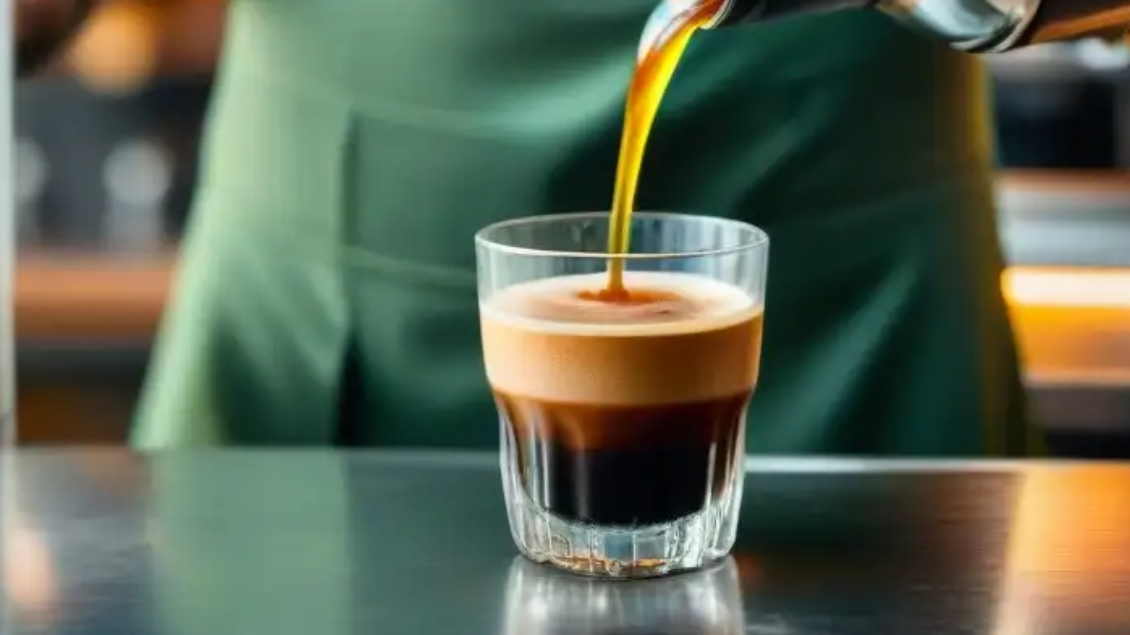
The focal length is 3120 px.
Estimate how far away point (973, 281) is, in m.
1.049
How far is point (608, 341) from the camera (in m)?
0.759
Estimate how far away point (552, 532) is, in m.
0.768
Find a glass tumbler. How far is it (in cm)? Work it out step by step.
Pixel: (623, 385)
Opposite edges: (607, 212), (626, 577)
Size in the image = sqrt((626 - 607)^2 + (577 - 212)^2) = 365 px
True size: about 9.0 cm
Distance from the camera = focal length * true size / size in the image = 3120 * 9.0 / 365 = 76.9 cm
